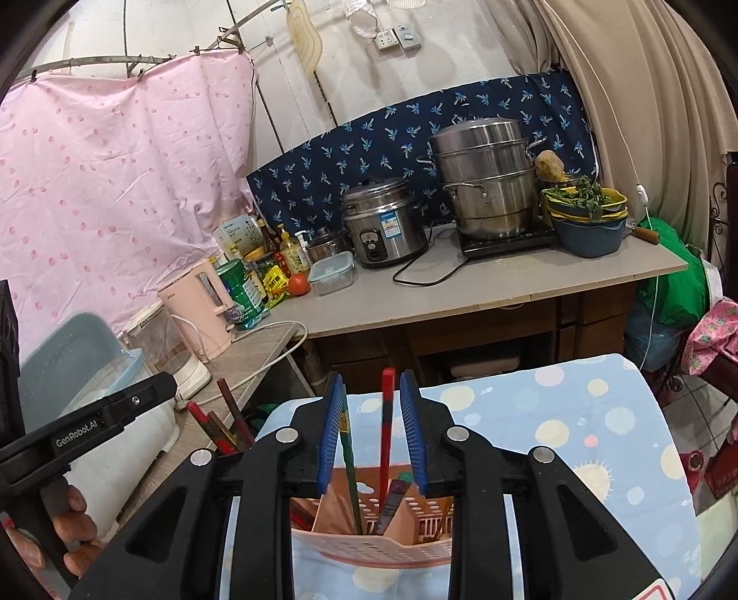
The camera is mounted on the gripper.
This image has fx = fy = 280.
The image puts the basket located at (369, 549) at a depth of 18 cm.
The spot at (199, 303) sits 66 cm from the camera.
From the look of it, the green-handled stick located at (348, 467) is 20 cm from the camera.
